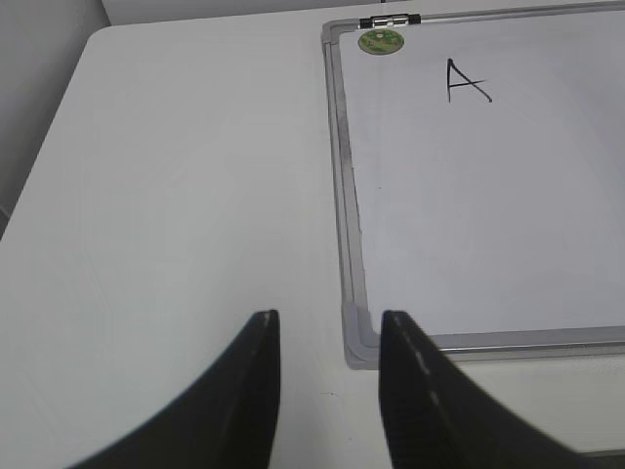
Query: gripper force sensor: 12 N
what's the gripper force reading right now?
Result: 12 N
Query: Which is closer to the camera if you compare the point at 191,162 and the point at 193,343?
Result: the point at 193,343
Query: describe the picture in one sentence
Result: Two dark gripper fingers point over a white surface where a grey-framed whiteboard lies with a few black marker strokes, a green oval item and a black-and-white pen-like object near its top edge.
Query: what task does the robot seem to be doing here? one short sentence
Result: It seems to be drawing or writing on a whiteboard, though the picture alone doesn't make that certain.
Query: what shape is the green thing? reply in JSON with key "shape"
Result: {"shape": "oval"}
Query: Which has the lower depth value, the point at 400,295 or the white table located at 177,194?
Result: the point at 400,295
